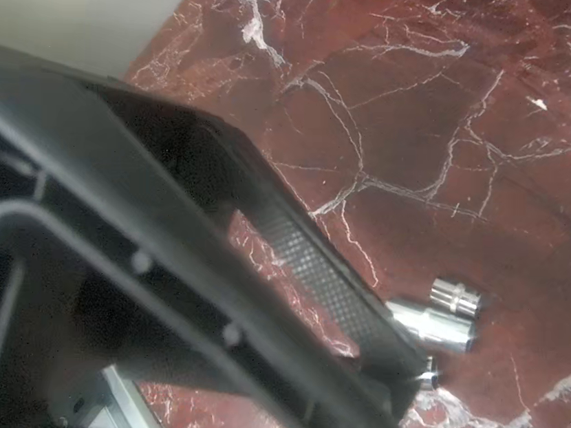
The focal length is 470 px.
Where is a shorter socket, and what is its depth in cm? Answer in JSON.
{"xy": [453, 297], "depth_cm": 25.3}
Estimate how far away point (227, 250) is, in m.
0.069
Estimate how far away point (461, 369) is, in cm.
24.6
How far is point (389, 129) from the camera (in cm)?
31.9
